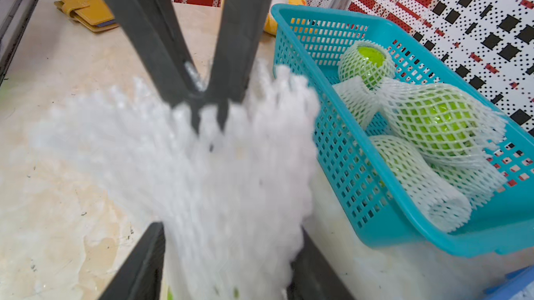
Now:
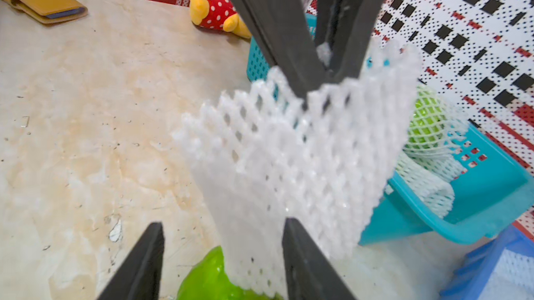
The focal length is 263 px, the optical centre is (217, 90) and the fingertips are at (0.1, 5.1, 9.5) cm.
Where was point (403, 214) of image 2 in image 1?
[403, 221]
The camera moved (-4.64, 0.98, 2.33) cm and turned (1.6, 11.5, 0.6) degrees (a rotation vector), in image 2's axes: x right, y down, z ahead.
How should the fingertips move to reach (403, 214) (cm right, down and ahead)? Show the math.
Match in image 1: (403, 221)
Lens distortion: small
Without the rotation = (403, 221) rotated by (-1.6, -11.5, -0.6) degrees = (336, 214)
Disparity in x = 336 - 403 = -67 px
Pixels from centre = 336 - 217 = 119 px
Depth = (focal length * move right - pixels from centre * move ahead) / disparity = (263 * (-4.64) - 119 * 2.33) / (-67) = (-1220.32 - 277.27) / (-67) = -1497.59 / (-67) = 22.4 cm
Right of the camera: about 15.9 cm
Down from the camera: about 9.9 cm
Offset = (right, down, depth) - fingertips = (15.9, 9.9, 22.4) - (0.1, 5.1, 9.5) = (15.8, 4.8, 12.9) cm
Between the fingers? no
